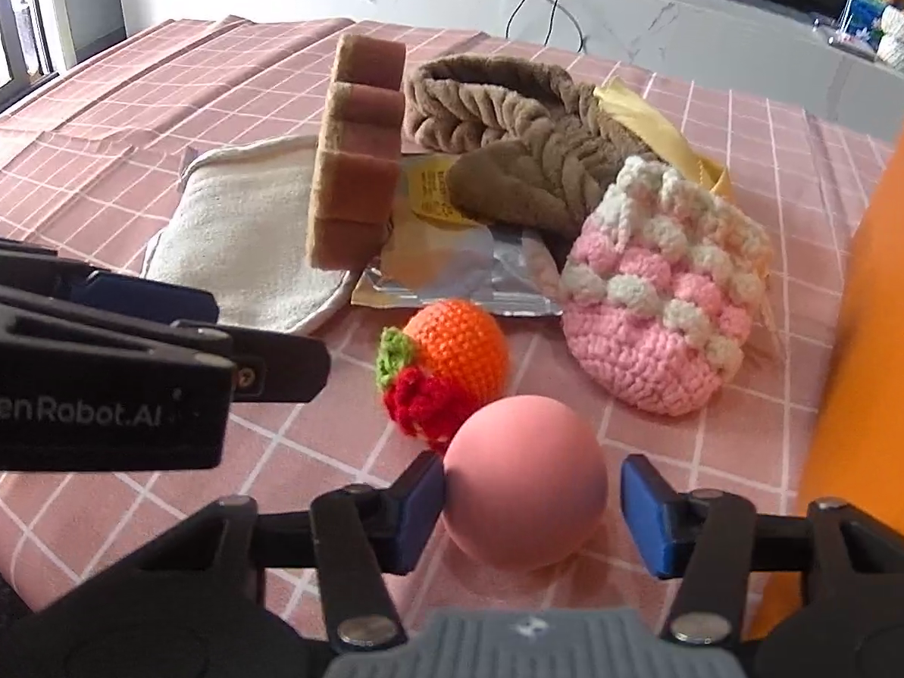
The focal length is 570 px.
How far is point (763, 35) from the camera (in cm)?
123.0
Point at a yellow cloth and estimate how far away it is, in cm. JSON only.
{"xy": [622, 103], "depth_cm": 31.5}
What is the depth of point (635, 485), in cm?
12.2
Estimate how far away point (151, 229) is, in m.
0.282
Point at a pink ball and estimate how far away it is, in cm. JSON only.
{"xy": [526, 472], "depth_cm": 13.0}
